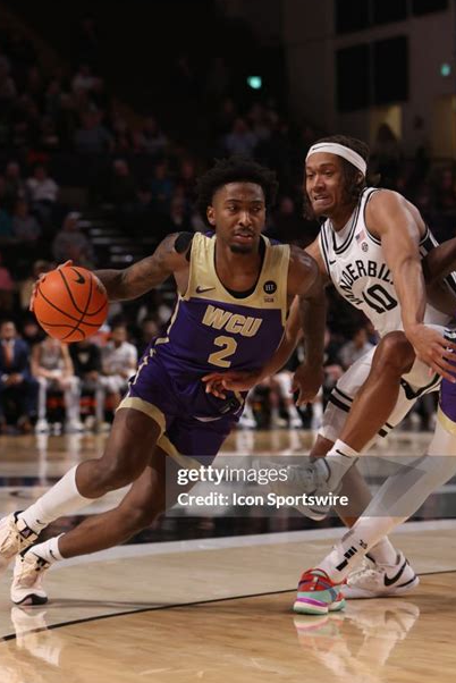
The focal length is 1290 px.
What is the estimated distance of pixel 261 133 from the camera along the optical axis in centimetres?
1914

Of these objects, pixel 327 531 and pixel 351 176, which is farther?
pixel 327 531

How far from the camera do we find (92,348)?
13922 millimetres

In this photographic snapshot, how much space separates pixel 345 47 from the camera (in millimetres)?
22208

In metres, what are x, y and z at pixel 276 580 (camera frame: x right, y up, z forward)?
(0.19, -0.93, 5.03)

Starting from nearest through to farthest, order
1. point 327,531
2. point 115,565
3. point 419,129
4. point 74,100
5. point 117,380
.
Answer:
point 115,565 < point 327,531 < point 117,380 < point 74,100 < point 419,129

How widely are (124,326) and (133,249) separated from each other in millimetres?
2652

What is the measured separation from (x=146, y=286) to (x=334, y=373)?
9.99 m

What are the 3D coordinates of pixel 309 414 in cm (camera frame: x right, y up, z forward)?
(95, -86, 1512)

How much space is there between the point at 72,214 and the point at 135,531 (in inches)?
434

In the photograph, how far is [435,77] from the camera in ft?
68.6

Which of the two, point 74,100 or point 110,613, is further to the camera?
point 74,100

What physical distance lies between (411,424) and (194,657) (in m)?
11.8

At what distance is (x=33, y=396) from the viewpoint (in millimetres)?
13634

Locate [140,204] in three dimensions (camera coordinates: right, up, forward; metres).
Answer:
(-1.14, 1.77, 16.66)

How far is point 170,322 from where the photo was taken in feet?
15.6

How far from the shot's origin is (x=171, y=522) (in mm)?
6620

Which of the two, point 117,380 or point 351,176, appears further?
point 117,380

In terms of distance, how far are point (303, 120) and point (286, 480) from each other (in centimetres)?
1837

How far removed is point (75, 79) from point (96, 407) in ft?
20.8

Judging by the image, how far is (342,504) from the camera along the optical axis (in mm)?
4845

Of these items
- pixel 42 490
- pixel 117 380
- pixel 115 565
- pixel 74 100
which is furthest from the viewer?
pixel 74 100

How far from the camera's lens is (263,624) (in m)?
4.22
